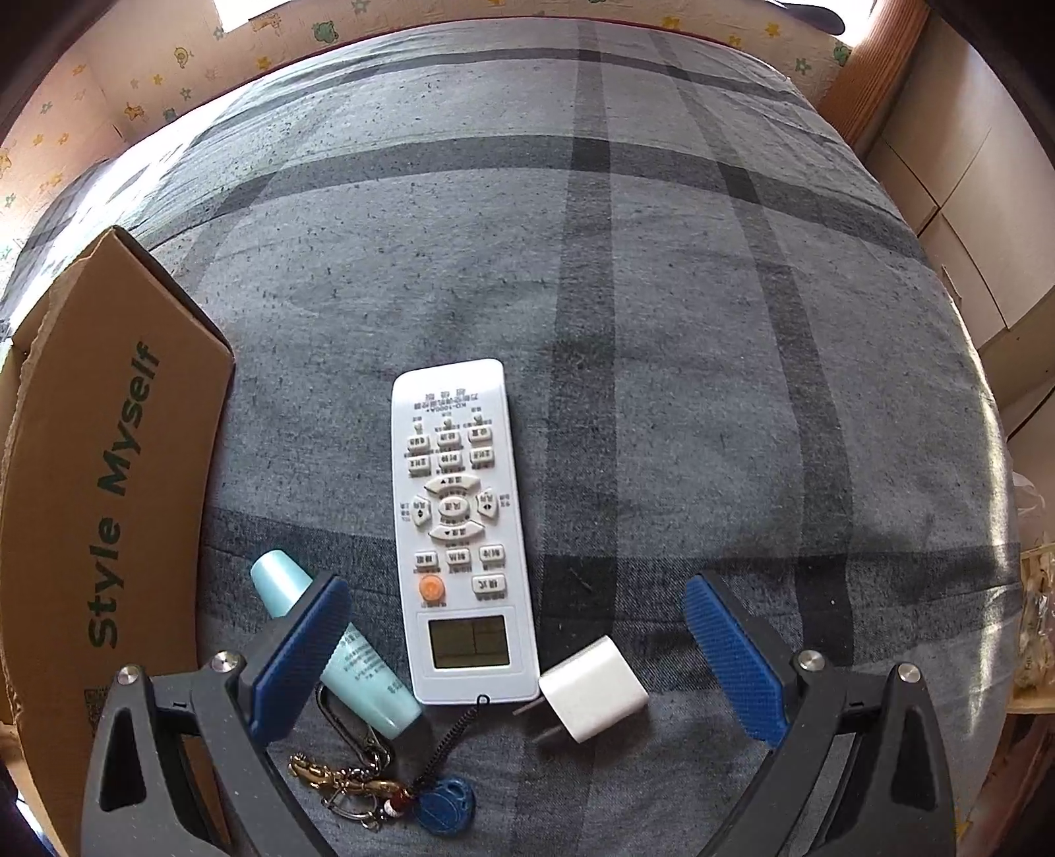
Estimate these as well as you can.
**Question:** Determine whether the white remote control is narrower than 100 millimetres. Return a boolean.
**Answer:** True

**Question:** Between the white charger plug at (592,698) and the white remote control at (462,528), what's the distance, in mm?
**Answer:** 74 millimetres.

